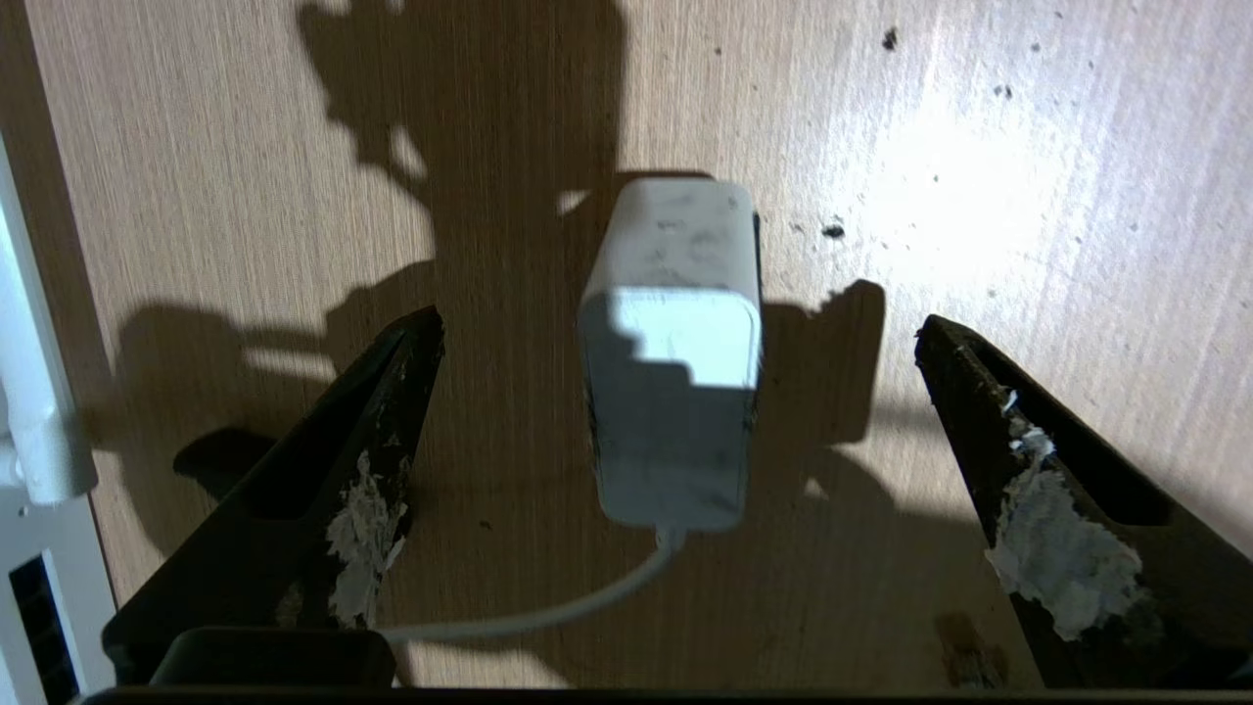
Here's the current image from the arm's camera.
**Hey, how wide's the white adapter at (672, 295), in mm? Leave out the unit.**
31

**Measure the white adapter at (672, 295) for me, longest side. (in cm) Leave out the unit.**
7.4

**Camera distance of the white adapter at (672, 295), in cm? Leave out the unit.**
10.8

